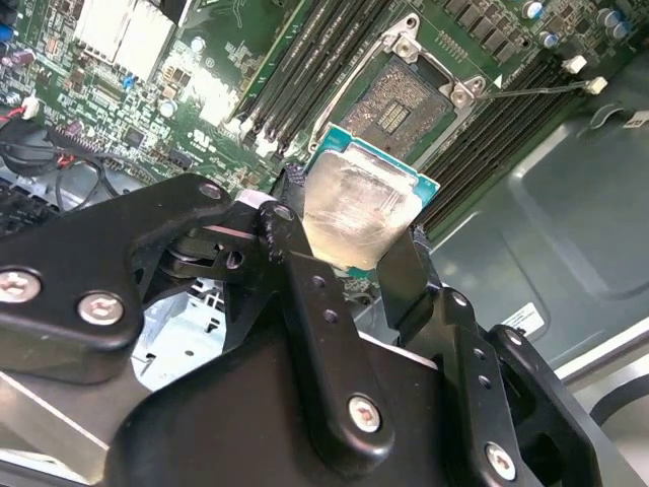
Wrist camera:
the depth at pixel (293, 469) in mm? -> 56
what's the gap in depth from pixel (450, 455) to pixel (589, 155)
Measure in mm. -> 166
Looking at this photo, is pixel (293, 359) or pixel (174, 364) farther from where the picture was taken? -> pixel (174, 364)
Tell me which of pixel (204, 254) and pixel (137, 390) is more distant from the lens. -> pixel (204, 254)
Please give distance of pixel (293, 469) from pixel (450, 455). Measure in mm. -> 29
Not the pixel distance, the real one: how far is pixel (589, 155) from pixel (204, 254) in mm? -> 236
